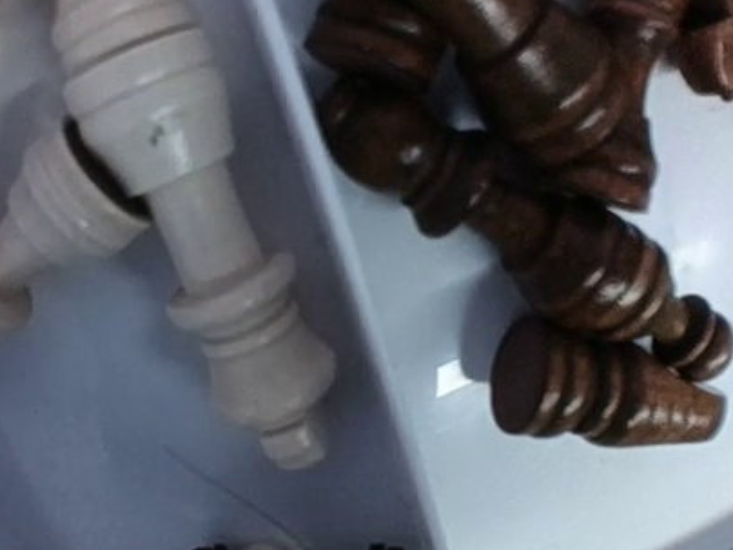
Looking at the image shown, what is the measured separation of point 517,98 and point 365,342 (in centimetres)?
3.7

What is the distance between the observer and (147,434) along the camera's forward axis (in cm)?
8.5

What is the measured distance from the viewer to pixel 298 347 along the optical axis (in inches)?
2.83

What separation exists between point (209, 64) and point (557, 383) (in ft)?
0.186

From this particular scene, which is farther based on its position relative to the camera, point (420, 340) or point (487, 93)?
point (420, 340)

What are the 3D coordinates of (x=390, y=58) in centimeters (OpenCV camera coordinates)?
(0.3, -2.3, 6.2)

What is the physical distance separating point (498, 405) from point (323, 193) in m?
0.038

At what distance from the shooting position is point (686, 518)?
109 mm

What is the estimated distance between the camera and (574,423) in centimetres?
7.8

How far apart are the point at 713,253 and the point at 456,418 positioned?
5.0cm

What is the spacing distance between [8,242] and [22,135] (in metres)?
0.015

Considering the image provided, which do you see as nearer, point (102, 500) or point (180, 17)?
point (180, 17)

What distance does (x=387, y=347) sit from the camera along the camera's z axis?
0.086m

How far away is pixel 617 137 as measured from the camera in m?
0.068

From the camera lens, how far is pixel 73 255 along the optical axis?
0.208 feet

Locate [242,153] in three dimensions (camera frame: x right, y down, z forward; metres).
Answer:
(-0.016, -0.015, 0.076)

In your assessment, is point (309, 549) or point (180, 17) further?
point (309, 549)

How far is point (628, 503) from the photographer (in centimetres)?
10.4

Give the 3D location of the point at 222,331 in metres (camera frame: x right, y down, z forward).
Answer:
(-0.016, 0.006, 0.068)

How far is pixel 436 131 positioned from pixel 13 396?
2.75 inches

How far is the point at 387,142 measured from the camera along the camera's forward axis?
67 mm
